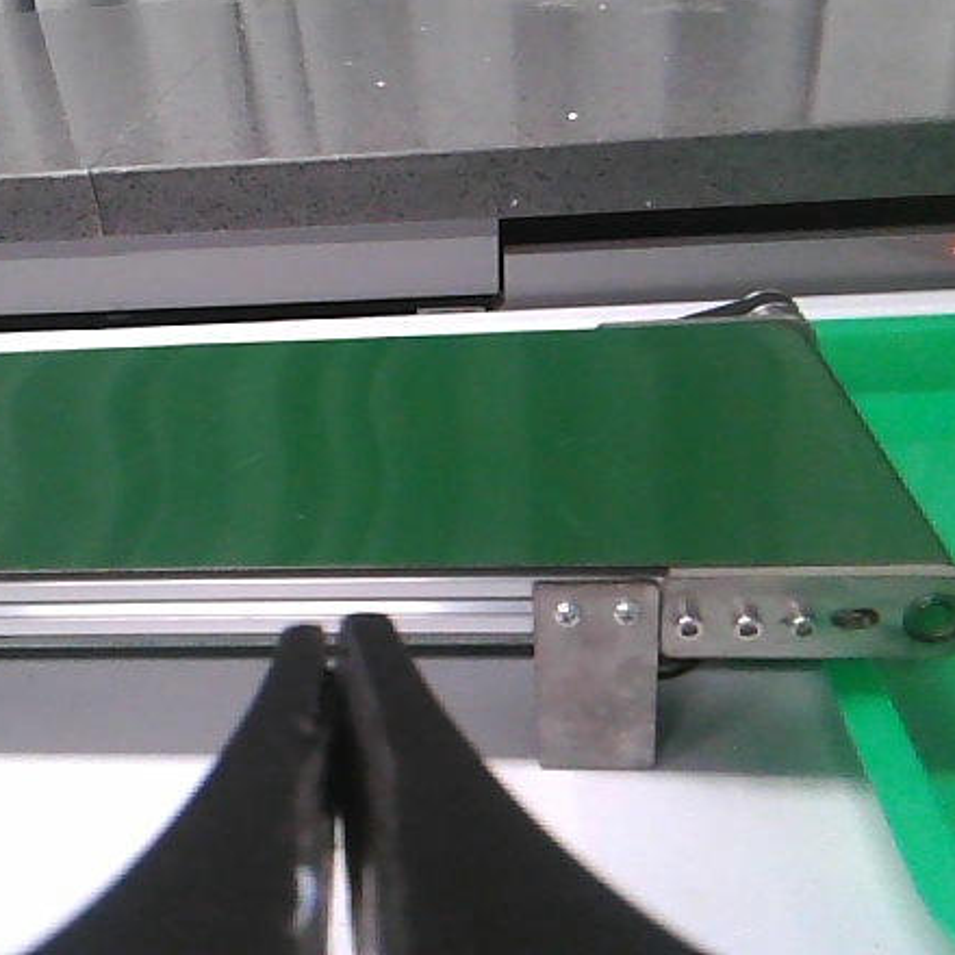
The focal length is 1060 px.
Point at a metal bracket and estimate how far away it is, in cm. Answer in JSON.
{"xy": [600, 673], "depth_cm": 29.6}
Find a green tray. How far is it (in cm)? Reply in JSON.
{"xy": [923, 459], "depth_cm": 42.6}
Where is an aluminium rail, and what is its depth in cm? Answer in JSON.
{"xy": [72, 610], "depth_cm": 31.1}
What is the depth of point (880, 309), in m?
0.54
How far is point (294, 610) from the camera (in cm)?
30.1
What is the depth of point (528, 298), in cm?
59.6
